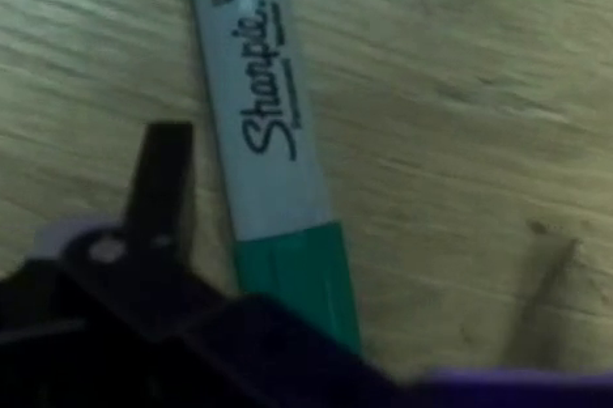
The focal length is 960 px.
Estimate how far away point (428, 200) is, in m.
0.211
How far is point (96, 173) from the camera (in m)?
0.203
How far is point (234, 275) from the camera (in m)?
0.203
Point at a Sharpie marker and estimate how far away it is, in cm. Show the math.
Pixel: (288, 233)
Endpoints: (210, 102), (307, 85)
Apparent span = sqrt((307 - 210)^2 + (102 - 85)^2) = 98 px
Actual span: about 2.0 cm
Depth = focal length * actual span / apparent span = 960 * 2.0 / 98 = 19.6 cm
